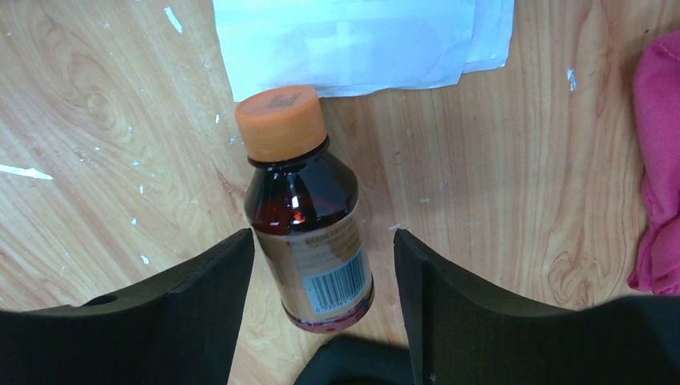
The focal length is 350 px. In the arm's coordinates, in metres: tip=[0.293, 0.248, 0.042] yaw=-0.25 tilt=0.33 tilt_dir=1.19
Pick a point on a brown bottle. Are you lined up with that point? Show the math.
Brown bottle: at (303, 190)
Where the gripper would land: (322, 235)
Gap right in the picture ≈ -0.005 m
Gap up in the picture ≈ 0.033 m
Picture right, in the arm's axes = (cos(yaw), sin(yaw)) = (cos(-0.25), sin(-0.25)) = (0.969, -0.247)
Picture up, in the arm's axes = (-sin(yaw), cos(yaw)) = (0.247, 0.969)
Move = gap right · picture right + gap up · picture up = -0.005 · (0.969, -0.247) + 0.033 · (0.247, 0.969) = (0.003, 0.033) m
Target = tip + move = (0.293, 0.248) + (0.003, 0.033) = (0.296, 0.281) m
Length of the move = √(0.003² + 0.033²) = 0.033 m
Lined up (within 0.02 m)? 0.033 ≥ 0.02, so no
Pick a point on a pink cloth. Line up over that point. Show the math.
Pink cloth: at (655, 277)
Where the gripper would land: (322, 235)
Gap right in the picture ≈ 0.170 m
Gap up in the picture ≈ -0.035 m
Picture right, in the arm's axes = (cos(yaw), sin(yaw)) = (cos(-0.25), sin(-0.25)) = (0.969, -0.247)
Picture up, in the arm's axes = (-sin(yaw), cos(yaw)) = (0.247, 0.969)
Move = gap right · picture right + gap up · picture up = 0.170 · (0.969, -0.247) + (-0.035) · (0.247, 0.969) = (0.156, -0.076) m
Target = tip + move = (0.293, 0.248) + (0.156, -0.076) = (0.449, 0.172) m
Length of the move = √(0.156² + (-0.076)²) = 0.174 m
Lined up before moving (within 0.02 m)? 0.174 ≥ 0.02, so no
